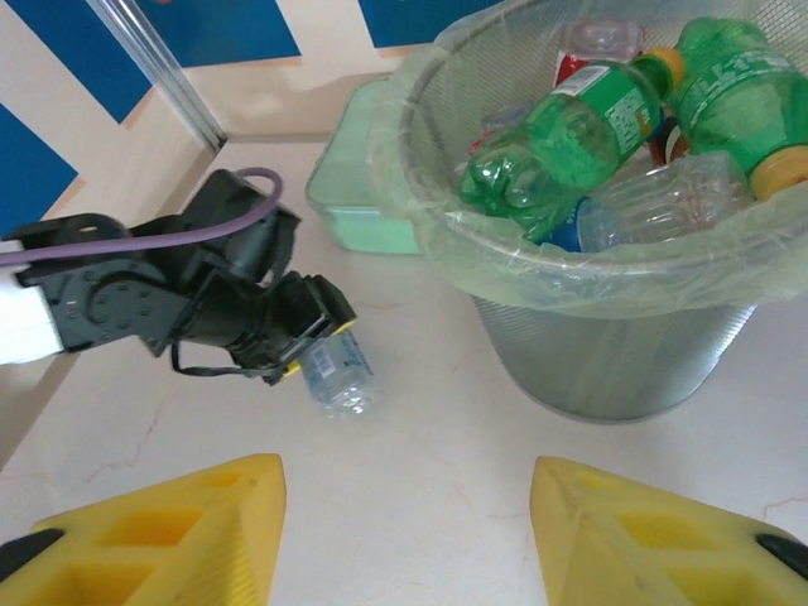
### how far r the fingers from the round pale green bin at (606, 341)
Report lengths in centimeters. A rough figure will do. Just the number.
25

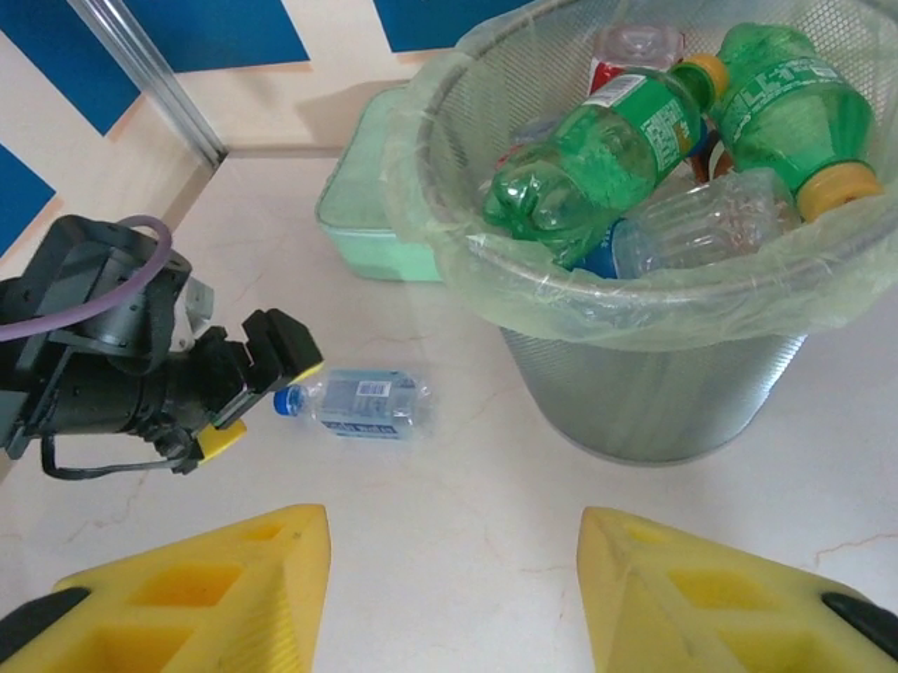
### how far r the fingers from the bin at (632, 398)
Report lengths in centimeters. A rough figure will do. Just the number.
28

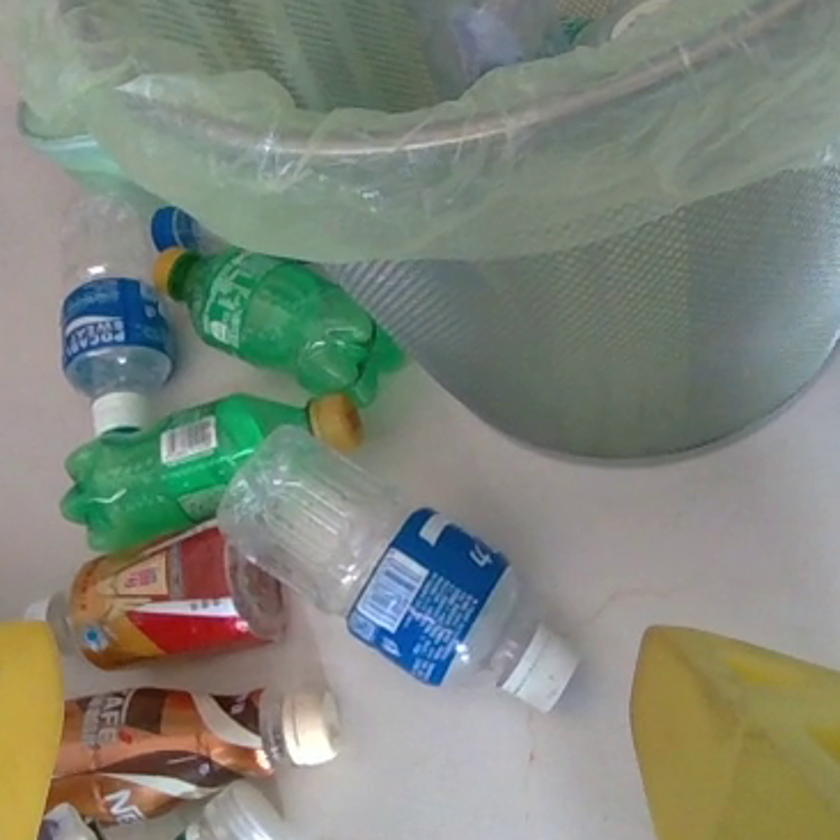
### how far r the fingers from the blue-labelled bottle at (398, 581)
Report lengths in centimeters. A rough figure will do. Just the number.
28

